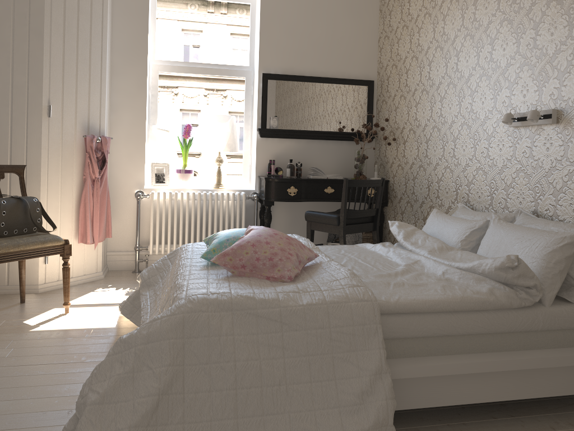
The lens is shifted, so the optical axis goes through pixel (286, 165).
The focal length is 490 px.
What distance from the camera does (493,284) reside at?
1987mm

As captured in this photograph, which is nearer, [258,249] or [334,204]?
[258,249]

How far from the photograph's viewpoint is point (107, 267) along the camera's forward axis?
414 cm

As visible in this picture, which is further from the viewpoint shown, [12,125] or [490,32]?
[12,125]

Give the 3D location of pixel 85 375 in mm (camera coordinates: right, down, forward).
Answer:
(-892, 928, 2188)

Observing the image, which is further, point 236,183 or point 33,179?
point 236,183

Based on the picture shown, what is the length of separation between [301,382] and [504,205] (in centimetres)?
174

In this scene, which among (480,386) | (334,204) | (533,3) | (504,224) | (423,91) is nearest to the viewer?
(480,386)

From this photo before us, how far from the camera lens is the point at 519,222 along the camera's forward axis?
96.2 inches

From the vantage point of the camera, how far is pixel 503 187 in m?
2.80

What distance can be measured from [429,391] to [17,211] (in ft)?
7.97

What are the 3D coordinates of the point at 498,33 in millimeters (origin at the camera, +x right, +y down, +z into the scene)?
(1233, -771, 2889)

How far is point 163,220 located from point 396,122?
2114mm

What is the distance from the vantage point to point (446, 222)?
9.22 feet

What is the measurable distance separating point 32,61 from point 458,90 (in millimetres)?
2902

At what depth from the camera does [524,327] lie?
6.30ft

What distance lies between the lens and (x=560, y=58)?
241 cm

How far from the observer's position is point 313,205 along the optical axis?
453cm

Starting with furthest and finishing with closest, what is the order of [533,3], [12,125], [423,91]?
[423,91] → [12,125] → [533,3]

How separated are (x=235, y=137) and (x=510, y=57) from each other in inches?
93.2

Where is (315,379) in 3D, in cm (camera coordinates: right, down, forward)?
(9, 69, 161)

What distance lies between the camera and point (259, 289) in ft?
5.88

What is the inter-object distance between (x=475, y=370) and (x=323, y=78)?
3149mm
